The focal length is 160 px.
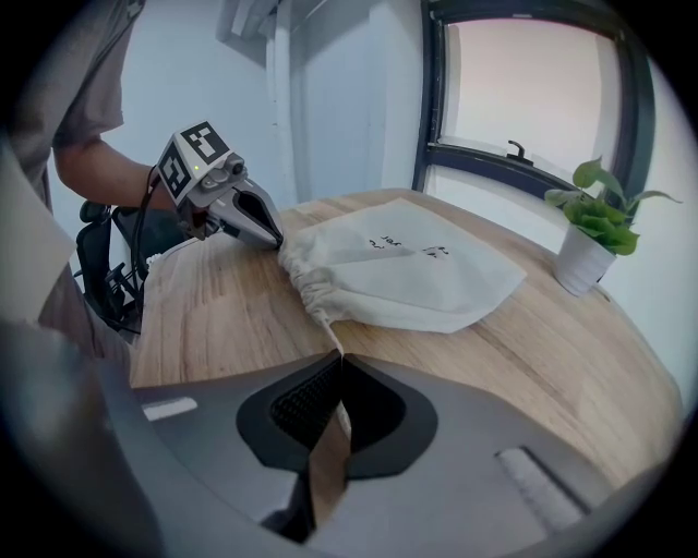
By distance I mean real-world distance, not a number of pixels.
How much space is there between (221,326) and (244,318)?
0.024 m

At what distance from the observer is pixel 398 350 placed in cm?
11.5

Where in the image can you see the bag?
(416, 273)

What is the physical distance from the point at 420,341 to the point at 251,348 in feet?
0.449

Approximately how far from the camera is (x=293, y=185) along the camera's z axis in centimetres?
100.5

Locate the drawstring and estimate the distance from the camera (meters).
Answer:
(329, 332), 0.129 meters

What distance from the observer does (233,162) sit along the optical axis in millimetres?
162

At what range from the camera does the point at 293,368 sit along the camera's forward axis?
0.082 m

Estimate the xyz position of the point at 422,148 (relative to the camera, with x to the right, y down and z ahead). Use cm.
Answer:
(36.2, -61.6, 64.3)

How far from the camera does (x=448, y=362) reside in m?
0.104

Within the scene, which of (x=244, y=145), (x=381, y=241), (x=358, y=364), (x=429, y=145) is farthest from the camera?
(x=244, y=145)

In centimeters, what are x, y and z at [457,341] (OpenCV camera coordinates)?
(9.0, 5.4, 11.6)

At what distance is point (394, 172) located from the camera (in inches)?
25.99

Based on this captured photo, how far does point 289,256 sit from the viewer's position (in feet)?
0.593

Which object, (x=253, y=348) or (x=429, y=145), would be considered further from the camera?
(x=429, y=145)

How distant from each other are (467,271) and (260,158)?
1.269 m

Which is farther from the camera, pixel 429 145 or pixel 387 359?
pixel 429 145

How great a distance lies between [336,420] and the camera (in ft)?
0.317

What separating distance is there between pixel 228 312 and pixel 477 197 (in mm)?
948
